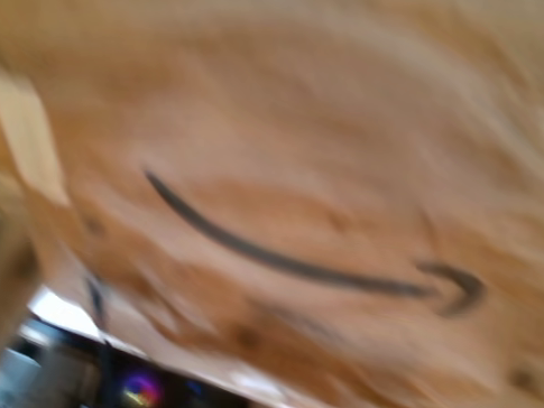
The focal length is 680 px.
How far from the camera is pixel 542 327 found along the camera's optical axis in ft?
1.561

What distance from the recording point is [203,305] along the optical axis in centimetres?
62.7

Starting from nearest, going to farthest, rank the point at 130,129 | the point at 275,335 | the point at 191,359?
the point at 130,129, the point at 275,335, the point at 191,359

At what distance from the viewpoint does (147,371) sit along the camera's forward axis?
1965 millimetres

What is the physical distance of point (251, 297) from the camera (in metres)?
0.590

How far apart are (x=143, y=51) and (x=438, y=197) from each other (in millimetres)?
205

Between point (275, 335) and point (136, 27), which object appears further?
point (275, 335)

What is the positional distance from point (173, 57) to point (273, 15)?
83 millimetres

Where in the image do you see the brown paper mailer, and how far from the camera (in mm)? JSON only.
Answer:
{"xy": [306, 123], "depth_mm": 425}

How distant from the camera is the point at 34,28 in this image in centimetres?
44.7

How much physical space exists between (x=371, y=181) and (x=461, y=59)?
0.360 ft

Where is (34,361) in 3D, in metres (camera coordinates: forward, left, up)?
(2.777, 0.969, -0.643)

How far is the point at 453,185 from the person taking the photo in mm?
414

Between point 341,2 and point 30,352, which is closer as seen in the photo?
point 341,2

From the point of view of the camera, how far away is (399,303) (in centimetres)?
51.7

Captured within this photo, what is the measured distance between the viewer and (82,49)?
1.467ft

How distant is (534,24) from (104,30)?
0.814 feet

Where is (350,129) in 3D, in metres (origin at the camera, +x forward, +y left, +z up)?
(0.416, -0.048, 0.045)
